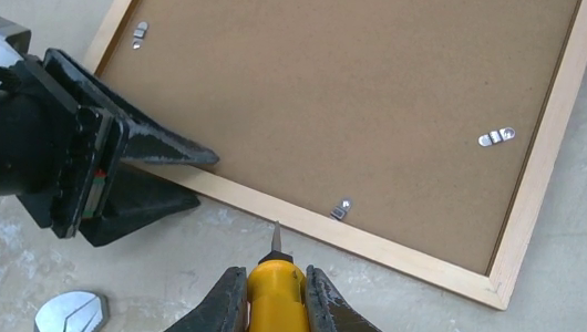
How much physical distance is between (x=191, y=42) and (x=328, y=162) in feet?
0.47

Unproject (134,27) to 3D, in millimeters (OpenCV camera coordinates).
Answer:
(-125, -108, 381)

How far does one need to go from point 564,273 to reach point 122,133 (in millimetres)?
271

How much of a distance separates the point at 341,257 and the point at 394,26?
0.17 metres

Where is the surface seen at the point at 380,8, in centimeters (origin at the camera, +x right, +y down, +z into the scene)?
(6.2, -11.2, 35.1)

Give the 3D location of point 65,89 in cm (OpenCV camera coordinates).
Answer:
(-13.5, -4.5, 28.5)

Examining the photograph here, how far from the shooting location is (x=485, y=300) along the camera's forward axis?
28.7cm

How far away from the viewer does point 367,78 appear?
337mm

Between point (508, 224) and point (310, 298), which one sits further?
point (508, 224)

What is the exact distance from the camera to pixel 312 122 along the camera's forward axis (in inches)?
13.15

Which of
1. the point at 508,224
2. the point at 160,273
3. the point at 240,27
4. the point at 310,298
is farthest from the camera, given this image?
the point at 240,27

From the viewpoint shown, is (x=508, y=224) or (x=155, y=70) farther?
(x=155, y=70)

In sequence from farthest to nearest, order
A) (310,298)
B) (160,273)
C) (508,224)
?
1. (160,273)
2. (508,224)
3. (310,298)

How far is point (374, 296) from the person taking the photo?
0.30 metres

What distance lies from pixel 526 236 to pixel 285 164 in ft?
0.52

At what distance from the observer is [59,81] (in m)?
0.29

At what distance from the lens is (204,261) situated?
0.33 m

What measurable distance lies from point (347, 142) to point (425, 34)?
0.09 metres

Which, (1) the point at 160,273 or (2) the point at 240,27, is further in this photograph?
(2) the point at 240,27

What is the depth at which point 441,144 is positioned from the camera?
0.32 metres

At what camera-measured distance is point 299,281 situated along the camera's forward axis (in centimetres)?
13.4

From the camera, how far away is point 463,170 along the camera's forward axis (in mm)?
310

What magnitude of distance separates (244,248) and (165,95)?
12.9 centimetres
